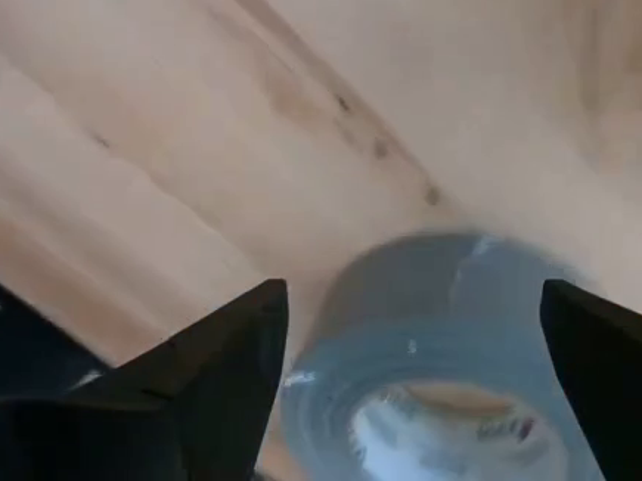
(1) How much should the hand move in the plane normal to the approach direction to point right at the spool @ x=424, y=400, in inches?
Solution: right 0.5 in, down 3.5 in
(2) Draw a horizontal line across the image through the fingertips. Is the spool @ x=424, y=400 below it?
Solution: yes
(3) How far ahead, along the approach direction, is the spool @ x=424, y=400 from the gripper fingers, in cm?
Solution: ~6.6 cm
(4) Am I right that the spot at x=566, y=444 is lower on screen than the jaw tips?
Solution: yes
